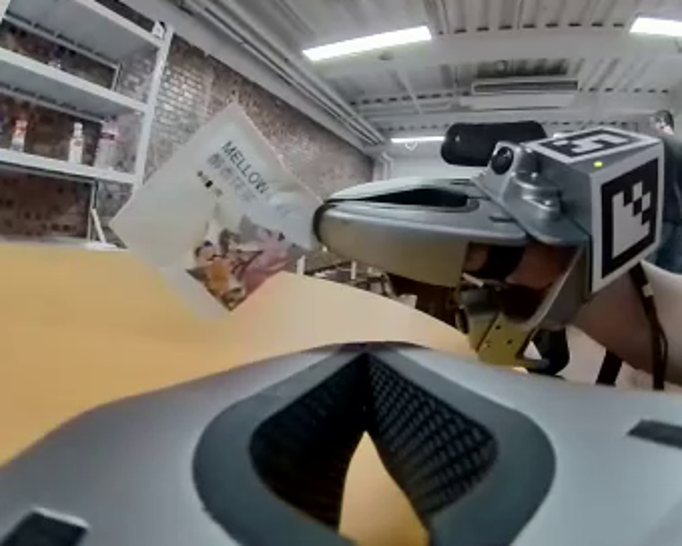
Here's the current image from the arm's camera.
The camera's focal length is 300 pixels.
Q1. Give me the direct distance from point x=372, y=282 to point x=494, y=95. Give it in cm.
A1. 305.5 cm

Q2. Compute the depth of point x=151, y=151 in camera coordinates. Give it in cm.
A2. 205.3 cm

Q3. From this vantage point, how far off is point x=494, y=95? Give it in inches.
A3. 130.6 in

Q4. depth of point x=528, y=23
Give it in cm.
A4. 206.6 cm

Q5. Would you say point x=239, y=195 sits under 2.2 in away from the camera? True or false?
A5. false

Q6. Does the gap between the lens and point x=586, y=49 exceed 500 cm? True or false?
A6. false

